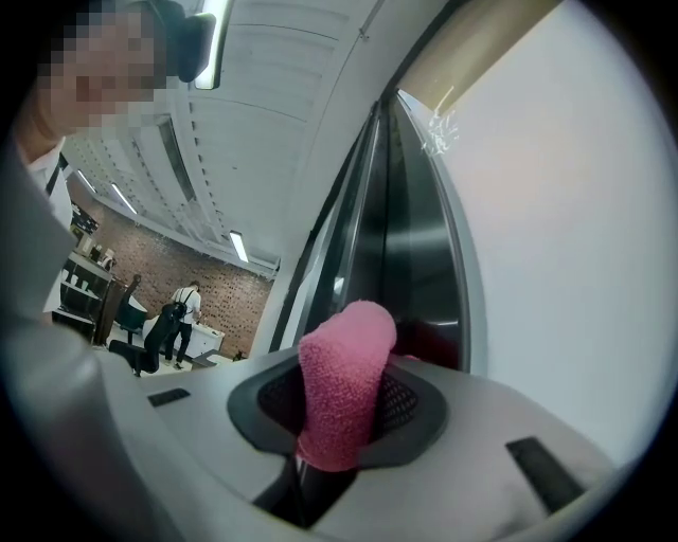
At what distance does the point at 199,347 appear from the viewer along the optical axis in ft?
8.245

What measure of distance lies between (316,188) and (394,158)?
1.518 meters

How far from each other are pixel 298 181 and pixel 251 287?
3212mm

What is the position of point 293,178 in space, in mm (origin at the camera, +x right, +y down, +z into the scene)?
(-505, -985, 1659)

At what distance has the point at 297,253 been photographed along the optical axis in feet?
9.544

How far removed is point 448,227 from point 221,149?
2417 mm

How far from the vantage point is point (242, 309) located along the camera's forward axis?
3.520 m

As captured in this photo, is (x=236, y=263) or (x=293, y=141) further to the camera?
(x=236, y=263)

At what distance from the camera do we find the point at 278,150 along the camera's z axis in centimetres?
138.3

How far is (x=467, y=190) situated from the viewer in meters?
0.103

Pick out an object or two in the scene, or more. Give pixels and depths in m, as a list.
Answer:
- pink cloth [343,381]: 0.063 m

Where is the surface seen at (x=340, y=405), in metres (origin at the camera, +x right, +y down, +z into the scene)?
(0.001, 0.068, 0.063)

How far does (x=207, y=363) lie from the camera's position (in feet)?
3.989

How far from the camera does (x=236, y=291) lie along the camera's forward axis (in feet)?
11.881

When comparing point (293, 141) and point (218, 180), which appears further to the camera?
point (218, 180)

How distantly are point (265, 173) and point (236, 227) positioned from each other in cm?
172.9

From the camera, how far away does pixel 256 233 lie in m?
2.893
